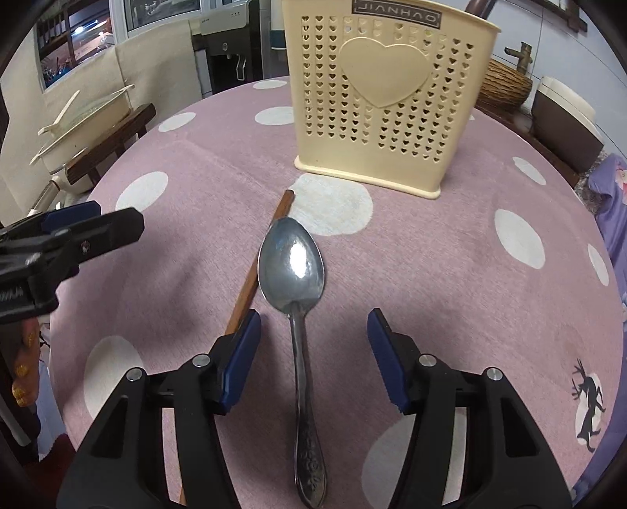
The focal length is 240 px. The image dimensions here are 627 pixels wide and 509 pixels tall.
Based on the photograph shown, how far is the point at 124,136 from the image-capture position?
0.326 meters

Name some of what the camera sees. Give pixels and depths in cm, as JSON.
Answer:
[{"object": "metal spoon", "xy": [298, 298], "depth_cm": 12.7}, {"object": "pink dotted tablecloth", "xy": [431, 282], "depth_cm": 13.8}, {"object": "brown chopstick", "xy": [249, 288], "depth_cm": 13.5}, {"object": "cream perforated utensil holder", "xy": [388, 98], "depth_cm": 13.0}]

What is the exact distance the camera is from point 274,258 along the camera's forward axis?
0.132 m

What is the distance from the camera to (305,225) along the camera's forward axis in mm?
165

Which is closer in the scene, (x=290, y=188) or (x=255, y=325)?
(x=255, y=325)

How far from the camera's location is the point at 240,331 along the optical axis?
97mm

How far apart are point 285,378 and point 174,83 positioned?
1035mm

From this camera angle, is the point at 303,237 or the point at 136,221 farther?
the point at 303,237

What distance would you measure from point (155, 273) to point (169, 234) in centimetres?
3.6

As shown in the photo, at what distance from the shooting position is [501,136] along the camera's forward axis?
30.5cm

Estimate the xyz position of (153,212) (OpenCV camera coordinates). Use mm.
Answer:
(-143, -36, 179)

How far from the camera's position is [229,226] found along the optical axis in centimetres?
16.6

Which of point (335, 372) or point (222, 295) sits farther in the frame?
point (222, 295)

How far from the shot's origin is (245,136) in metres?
0.249

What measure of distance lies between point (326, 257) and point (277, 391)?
0.084 m

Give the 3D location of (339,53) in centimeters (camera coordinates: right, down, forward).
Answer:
(1.6, -12.5, 11.2)

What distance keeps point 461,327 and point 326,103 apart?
0.568 feet

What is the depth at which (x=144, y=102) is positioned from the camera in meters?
0.595
